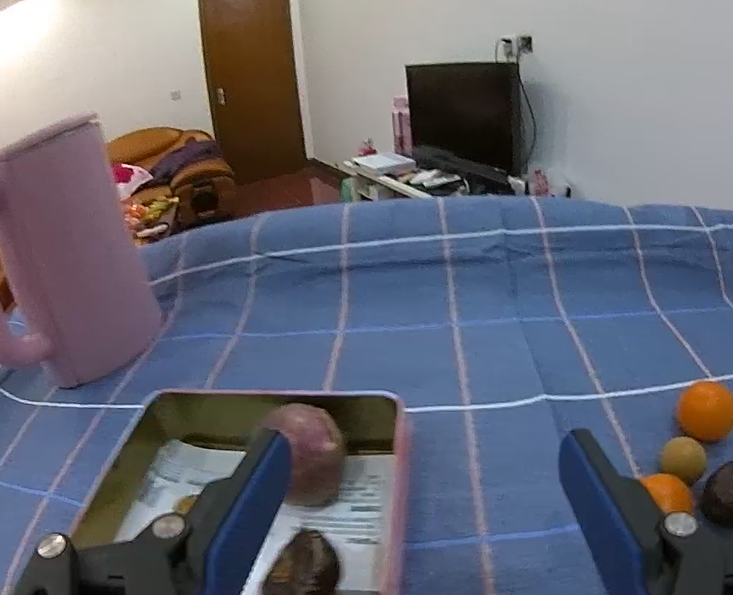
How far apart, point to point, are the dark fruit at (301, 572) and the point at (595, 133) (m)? 1.526 m
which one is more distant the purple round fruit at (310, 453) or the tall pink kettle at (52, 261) the tall pink kettle
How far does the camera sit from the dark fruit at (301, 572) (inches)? 5.8 in
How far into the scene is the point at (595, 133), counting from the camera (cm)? 127.3 cm
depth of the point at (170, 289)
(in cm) 43.3 cm
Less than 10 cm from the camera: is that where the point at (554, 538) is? no
